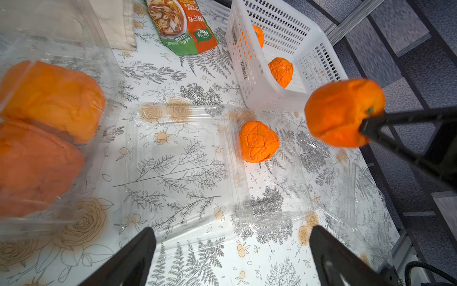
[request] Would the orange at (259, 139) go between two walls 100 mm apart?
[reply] yes
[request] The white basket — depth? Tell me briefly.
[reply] About 478 mm.
